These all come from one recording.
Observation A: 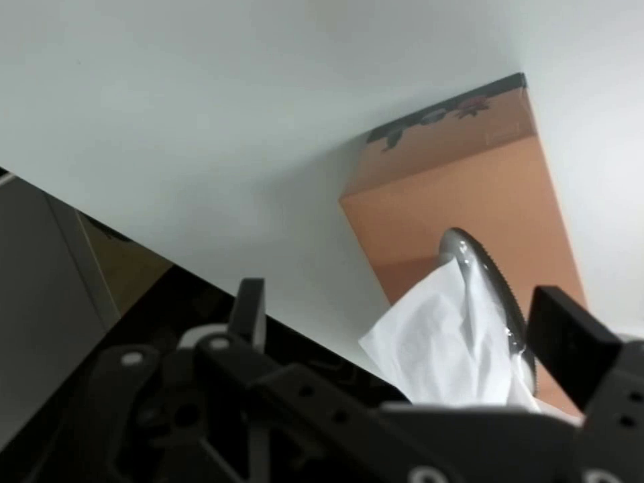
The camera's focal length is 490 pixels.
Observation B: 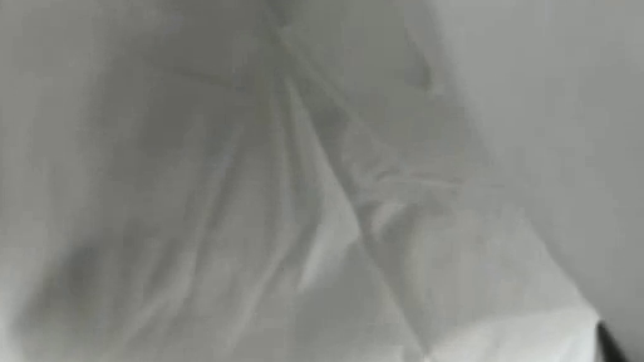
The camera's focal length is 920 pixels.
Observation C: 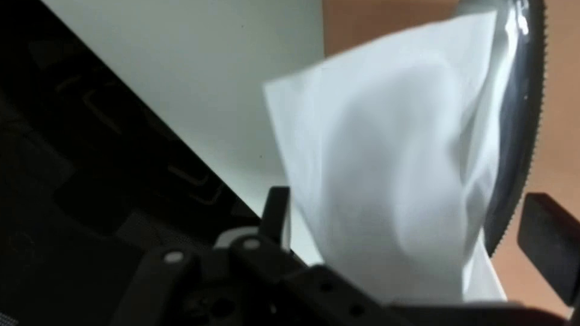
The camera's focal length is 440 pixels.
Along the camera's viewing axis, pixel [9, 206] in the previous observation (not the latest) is 201 millimeters out.
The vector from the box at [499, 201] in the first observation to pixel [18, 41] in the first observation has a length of 440 millimeters.
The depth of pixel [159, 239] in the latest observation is 526 millimeters.
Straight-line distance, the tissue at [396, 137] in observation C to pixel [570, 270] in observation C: 66 millimeters.
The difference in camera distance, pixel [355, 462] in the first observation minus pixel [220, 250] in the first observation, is -442 millimeters.
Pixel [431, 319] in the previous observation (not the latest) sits 233 millimeters from the camera.
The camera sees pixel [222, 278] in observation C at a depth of 114 millimeters.
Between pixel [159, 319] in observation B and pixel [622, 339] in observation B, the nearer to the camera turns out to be pixel [622, 339] in observation B.
